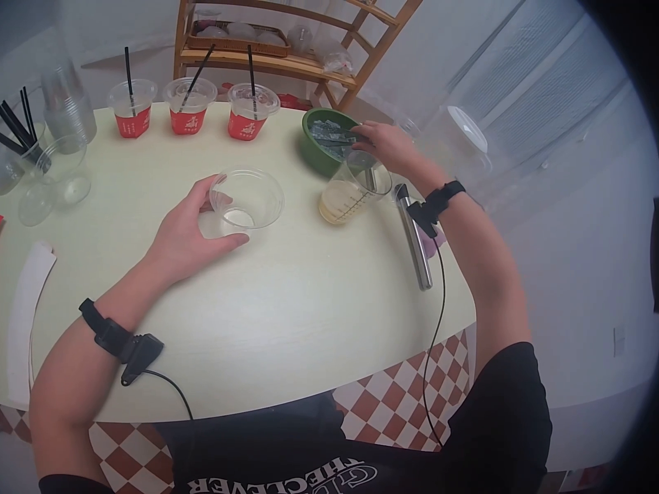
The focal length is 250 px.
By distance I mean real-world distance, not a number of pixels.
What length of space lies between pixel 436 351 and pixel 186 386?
1.45m

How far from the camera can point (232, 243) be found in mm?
309

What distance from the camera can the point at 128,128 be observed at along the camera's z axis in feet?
1.00

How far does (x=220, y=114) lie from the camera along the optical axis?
1.398 feet

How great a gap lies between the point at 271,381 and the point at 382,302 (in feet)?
0.78

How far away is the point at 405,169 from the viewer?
40.8 centimetres

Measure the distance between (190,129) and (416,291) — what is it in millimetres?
542

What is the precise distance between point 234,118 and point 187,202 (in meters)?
0.22

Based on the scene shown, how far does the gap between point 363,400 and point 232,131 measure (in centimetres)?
122.0

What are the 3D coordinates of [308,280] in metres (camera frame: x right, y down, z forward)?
(-0.032, 0.053, 0.398)

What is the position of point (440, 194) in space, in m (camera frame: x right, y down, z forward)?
(0.182, -0.084, 0.378)

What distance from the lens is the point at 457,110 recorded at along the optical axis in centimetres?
44.8

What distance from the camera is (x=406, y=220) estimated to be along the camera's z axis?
1.805ft

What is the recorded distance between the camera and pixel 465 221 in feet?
1.12

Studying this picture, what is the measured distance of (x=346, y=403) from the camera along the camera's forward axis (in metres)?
1.03

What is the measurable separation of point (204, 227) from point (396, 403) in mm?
1288

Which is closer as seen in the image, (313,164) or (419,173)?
(419,173)

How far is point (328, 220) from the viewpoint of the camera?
1.494ft

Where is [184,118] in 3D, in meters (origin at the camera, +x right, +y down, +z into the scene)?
(-0.244, -0.233, 0.349)
